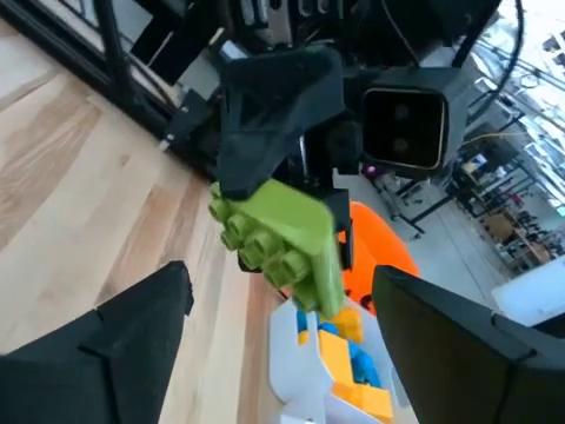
1. Measured only along the gripper's pointing direction, how far away from the fingertips is the green block @ (277, 224) in metres?
Around 0.024 m forward.
2. From the wrist camera's point of view, how high or low is the green block @ (277, 224) relative to the gripper's aim in metres?
Just 0.007 m up.
